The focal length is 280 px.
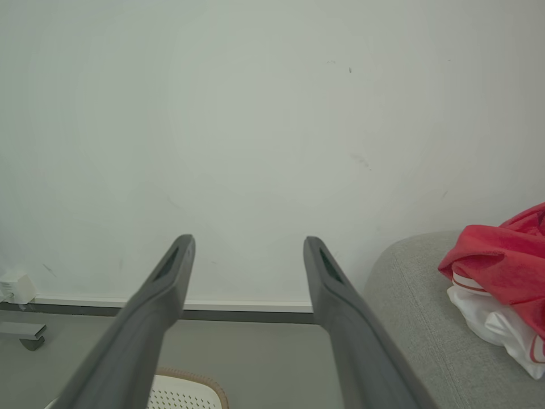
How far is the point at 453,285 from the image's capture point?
1.011ft

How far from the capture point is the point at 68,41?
53.4cm

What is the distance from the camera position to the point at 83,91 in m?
0.57

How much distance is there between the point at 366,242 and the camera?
62.7 cm

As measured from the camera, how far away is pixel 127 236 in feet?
2.28

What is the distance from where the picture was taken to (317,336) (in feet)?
2.26

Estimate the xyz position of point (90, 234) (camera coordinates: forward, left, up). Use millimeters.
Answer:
(707, 494, -79)

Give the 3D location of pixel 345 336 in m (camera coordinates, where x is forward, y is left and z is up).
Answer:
(0.073, -0.019, -0.035)

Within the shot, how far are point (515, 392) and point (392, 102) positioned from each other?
1.478 feet

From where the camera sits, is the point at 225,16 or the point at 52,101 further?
the point at 52,101

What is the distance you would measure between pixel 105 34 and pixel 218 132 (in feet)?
0.92

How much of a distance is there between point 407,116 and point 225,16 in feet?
1.20

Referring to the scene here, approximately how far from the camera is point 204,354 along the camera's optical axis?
0.66 m

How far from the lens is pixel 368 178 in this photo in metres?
0.57

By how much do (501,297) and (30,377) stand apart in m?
0.98

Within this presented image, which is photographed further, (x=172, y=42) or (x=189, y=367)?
(x=189, y=367)

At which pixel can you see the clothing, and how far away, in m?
(515,249), 0.252 m
